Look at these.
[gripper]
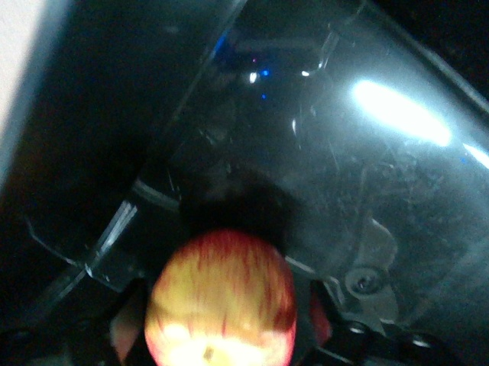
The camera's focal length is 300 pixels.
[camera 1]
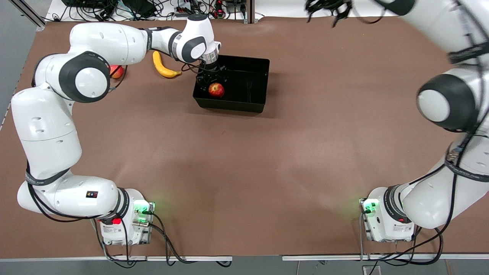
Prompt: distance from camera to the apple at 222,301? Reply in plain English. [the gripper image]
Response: Looks like 113 mm.

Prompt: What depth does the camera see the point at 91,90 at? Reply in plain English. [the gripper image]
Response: Depth: 143 mm.

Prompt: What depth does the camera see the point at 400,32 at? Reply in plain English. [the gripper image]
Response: 130 mm, roughly.

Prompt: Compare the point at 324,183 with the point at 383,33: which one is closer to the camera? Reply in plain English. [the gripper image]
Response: Closer: the point at 383,33

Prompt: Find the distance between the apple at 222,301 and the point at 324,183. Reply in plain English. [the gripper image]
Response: I get 84 mm.

